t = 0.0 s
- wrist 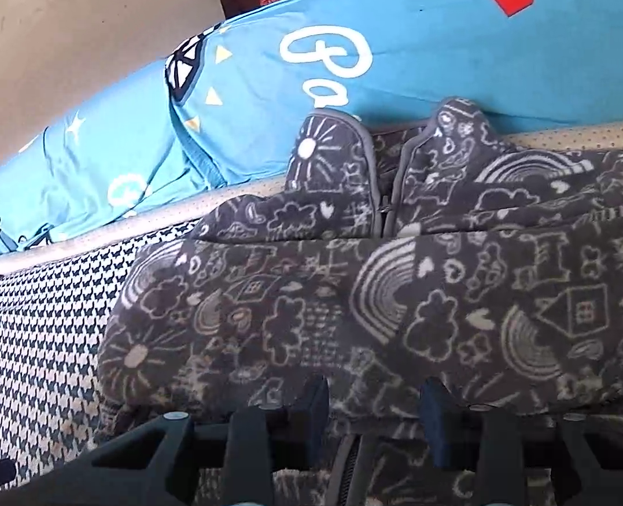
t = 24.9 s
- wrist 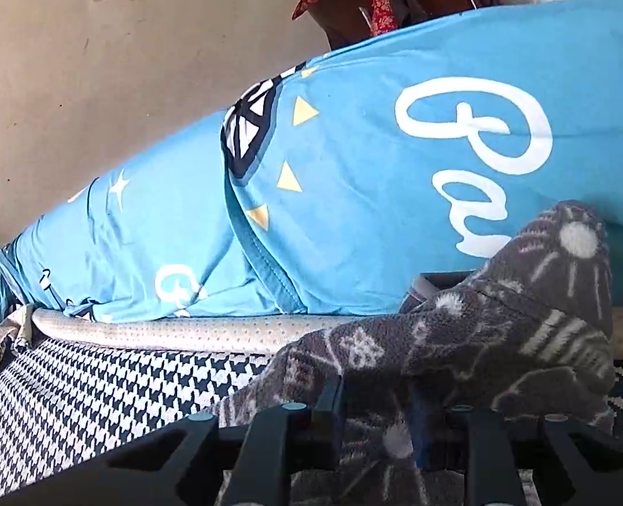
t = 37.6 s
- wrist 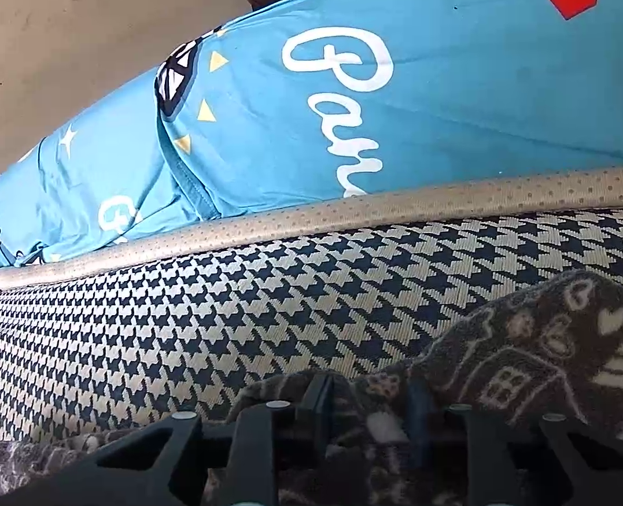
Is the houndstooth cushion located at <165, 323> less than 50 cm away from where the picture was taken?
yes
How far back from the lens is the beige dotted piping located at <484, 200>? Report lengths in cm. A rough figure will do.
26 cm
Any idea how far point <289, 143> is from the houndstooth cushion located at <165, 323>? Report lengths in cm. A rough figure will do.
16 cm
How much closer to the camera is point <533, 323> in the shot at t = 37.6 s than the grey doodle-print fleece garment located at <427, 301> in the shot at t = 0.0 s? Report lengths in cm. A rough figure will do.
9 cm
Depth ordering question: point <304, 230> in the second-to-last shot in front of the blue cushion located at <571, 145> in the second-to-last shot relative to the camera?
no
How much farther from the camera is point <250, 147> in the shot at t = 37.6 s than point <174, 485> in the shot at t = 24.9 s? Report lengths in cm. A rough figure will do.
28 cm
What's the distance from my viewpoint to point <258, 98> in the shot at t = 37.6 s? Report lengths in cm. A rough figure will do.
33 cm
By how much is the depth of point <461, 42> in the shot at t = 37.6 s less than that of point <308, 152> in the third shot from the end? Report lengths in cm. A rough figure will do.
6 cm
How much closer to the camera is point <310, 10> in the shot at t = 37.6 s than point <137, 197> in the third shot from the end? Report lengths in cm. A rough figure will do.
21 cm
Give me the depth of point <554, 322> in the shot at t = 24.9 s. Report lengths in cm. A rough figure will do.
12 cm
